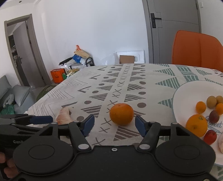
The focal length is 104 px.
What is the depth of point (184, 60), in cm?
48.5
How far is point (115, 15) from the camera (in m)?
1.255
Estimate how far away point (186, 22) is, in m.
0.948
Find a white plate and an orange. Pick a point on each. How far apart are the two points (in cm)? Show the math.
White plate: pixel (185, 97), depth: about 16.8 cm
Orange: pixel (121, 114), depth: about 16.6 cm
Gap in the image plane: about 12.9 cm
Depth gap = 16.8 - 16.6 = 0.2 cm
Straight-line distance = sqrt(gap in the image plane^2 + depth gap^2) = sqrt(12.9^2 + 0.2^2) = 12.9 cm
